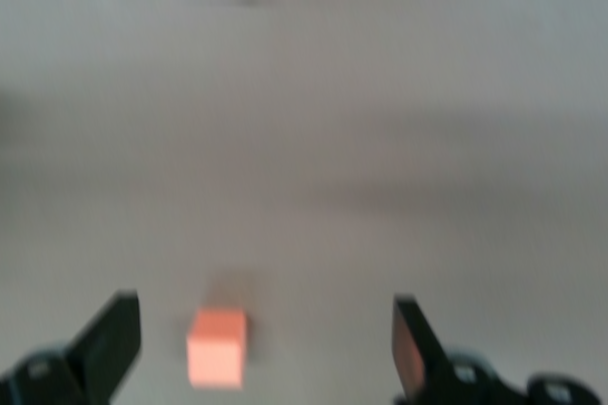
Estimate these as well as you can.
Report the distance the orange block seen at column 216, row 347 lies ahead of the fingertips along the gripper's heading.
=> ~32.4 cm
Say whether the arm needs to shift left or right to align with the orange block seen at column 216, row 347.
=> left
